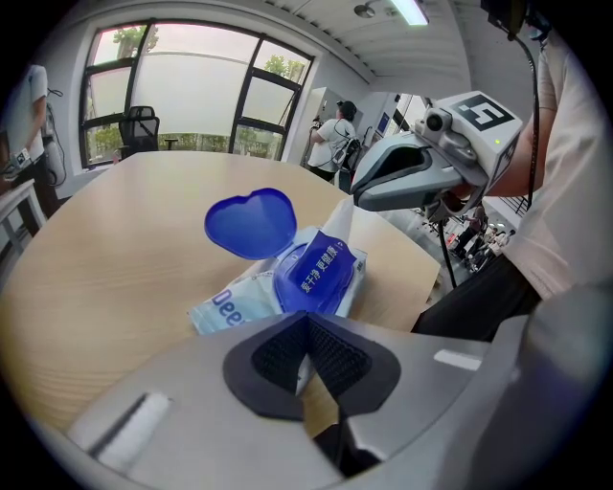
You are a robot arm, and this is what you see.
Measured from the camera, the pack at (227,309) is 12.7 cm away.
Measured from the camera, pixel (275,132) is 243.3 cm away.
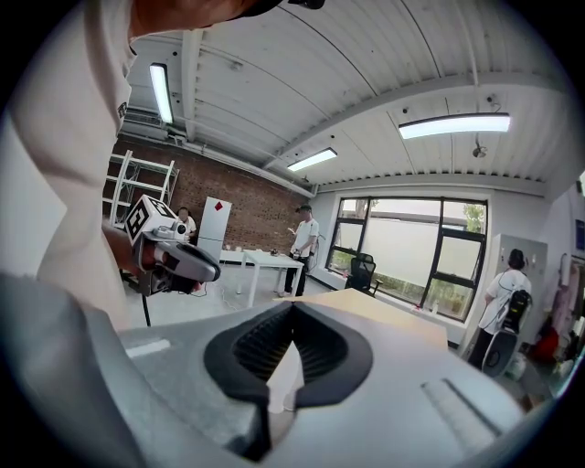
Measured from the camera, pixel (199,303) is 167.4 cm away.
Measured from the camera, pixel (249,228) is 397.3 cm away.
